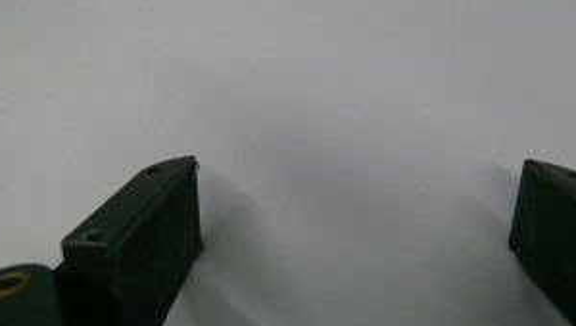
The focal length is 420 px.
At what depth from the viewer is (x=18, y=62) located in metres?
0.135

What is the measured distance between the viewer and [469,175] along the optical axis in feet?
0.354

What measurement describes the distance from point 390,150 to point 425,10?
5.6 cm

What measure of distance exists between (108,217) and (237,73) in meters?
0.070

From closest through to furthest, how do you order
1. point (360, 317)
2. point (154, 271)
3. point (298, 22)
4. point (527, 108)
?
1. point (154, 271)
2. point (360, 317)
3. point (527, 108)
4. point (298, 22)

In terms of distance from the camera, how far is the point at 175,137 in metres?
0.119

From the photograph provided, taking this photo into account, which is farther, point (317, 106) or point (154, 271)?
point (317, 106)

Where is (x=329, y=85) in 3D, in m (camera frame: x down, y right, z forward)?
(-0.023, 0.013, 0.123)

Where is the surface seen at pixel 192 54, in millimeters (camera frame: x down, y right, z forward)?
(-34, -30, 132)

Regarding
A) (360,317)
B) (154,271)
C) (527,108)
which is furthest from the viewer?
(527,108)

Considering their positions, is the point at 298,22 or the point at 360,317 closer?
the point at 360,317

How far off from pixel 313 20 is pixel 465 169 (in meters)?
0.068

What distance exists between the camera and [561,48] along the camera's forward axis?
0.125m

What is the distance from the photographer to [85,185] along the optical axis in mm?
114

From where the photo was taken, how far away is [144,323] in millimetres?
71

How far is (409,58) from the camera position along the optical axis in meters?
0.126

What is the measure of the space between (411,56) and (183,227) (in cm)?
8.6

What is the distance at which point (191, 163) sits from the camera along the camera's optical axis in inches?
3.36

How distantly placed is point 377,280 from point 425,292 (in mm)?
11

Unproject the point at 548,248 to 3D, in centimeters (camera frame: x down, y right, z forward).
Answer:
(1.6, 4.7, 7.3)

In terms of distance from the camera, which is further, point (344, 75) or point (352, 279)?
point (344, 75)

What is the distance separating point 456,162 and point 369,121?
0.026 m

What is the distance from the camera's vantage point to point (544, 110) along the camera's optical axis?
0.115 m
